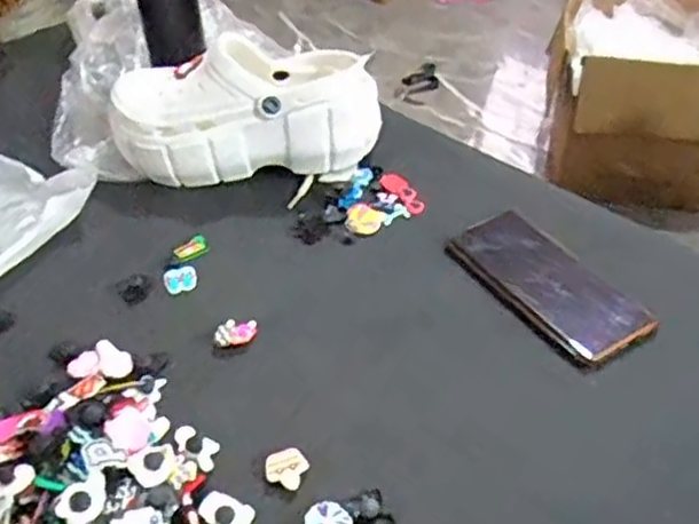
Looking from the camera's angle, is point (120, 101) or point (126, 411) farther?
point (120, 101)

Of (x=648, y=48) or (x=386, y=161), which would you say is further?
(x=648, y=48)

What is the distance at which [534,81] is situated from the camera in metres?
2.537

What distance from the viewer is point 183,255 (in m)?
0.594

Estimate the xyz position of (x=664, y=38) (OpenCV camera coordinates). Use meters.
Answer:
(0.799, -0.569, 1.846)

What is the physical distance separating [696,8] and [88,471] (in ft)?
6.302

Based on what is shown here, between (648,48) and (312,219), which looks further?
(648,48)

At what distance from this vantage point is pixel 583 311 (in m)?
0.530

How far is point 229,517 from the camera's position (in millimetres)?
418

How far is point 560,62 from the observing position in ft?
5.762

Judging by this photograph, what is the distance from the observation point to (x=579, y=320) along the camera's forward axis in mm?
526

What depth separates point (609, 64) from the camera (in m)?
1.729

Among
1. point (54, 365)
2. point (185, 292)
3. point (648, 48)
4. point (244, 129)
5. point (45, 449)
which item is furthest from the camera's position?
point (648, 48)

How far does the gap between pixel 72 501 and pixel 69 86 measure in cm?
51.0

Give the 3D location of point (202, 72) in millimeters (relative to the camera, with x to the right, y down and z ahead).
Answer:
(-126, -163, 623)

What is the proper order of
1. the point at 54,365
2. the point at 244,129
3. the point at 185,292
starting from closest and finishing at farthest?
the point at 54,365 → the point at 185,292 → the point at 244,129

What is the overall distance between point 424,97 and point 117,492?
201.9 cm

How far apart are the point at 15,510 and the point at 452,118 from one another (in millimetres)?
1940

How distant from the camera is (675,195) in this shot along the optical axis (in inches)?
78.86

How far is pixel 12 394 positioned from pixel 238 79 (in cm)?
30.8

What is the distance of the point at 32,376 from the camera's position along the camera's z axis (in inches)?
19.87

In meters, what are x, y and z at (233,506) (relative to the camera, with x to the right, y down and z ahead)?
(-0.068, 0.142, 0.423)

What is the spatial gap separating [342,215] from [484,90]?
2.132 meters
